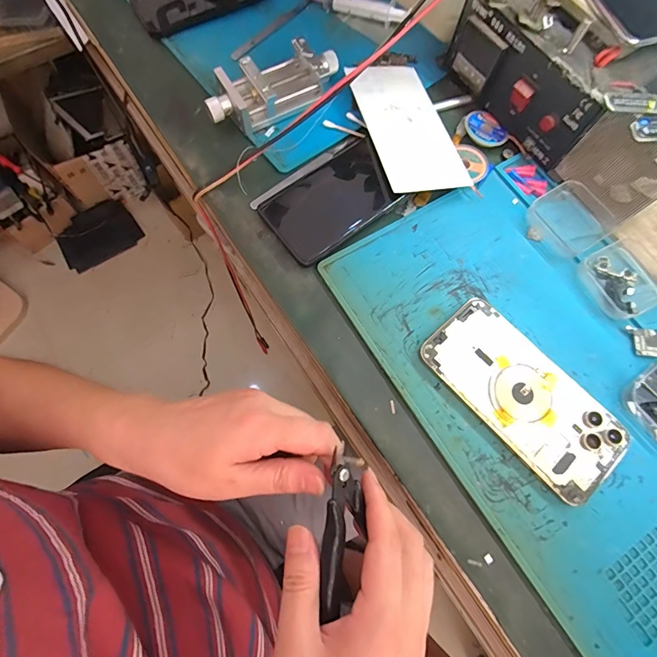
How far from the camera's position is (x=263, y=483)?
0.789ft

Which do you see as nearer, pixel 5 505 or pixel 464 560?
pixel 5 505

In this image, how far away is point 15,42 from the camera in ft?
2.276

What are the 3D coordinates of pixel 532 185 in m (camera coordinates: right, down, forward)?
(0.197, -0.138, 0.375)

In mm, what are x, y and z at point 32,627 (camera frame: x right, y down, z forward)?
(-146, 147, 191)

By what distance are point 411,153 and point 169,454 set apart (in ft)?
1.058

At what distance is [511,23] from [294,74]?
0.201 m

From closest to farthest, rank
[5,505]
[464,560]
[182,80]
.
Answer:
[5,505] → [464,560] → [182,80]

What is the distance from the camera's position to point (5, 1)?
71.2 cm

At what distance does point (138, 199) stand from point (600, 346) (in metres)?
1.295

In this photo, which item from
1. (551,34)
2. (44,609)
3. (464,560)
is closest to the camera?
(44,609)

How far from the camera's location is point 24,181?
1.075 metres

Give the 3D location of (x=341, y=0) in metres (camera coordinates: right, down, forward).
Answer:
(0.014, -0.361, 0.423)

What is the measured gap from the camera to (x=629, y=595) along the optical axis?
274mm

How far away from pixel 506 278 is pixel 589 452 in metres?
0.153

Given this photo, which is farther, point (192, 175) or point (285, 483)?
point (192, 175)

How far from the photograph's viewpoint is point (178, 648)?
0.934ft

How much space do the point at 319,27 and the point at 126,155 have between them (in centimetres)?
85.1

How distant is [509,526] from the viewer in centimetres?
28.4

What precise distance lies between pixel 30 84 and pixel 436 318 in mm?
1387

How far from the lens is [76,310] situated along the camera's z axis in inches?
43.33

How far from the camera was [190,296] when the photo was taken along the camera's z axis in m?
1.135

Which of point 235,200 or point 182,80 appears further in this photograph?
point 182,80
